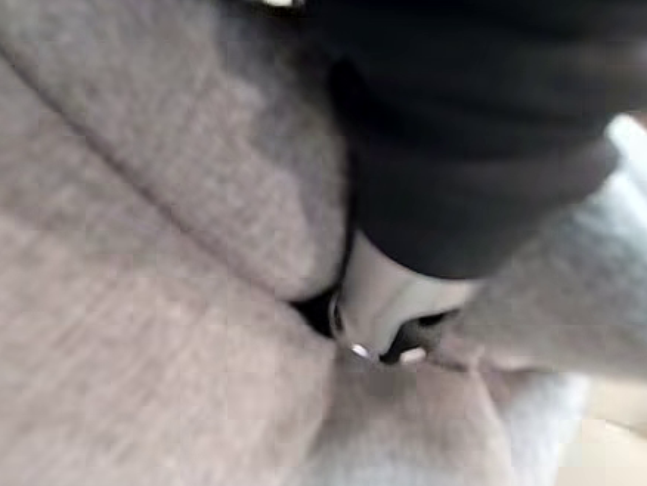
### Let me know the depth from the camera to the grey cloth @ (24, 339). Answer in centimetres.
5.8 centimetres.

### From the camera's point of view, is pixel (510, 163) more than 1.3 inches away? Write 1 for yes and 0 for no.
1

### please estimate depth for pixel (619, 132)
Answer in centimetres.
7.3 centimetres.

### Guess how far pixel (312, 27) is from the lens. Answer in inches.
2.4 inches.

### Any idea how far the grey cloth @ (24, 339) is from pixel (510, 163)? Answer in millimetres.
68 millimetres.

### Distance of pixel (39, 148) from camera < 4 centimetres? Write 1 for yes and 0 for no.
0

